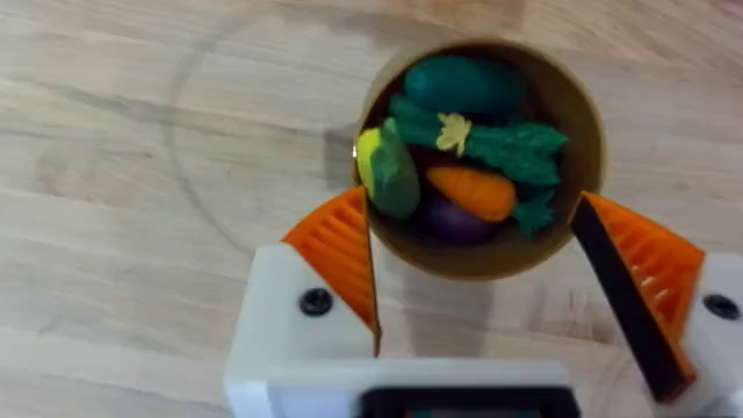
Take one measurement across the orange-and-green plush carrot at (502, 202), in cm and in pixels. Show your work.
True span ≈ 7.8 cm
Opposite edges: (427, 179), (551, 217)
Span in pixels = √((551 − 427)² + (217 − 179)²) = 130 px
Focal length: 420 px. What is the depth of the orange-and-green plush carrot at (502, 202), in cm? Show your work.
Depth = focal length × true span / span in pixels = 420 × 7.8 / 130 = 25.2 cm
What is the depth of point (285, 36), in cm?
33.0
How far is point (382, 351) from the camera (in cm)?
36.7
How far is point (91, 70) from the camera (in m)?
0.34
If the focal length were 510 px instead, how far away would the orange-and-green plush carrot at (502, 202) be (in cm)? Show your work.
Depth = focal length × true span / span in pixels = 510 × 7.8 / 130 = 30.6 cm
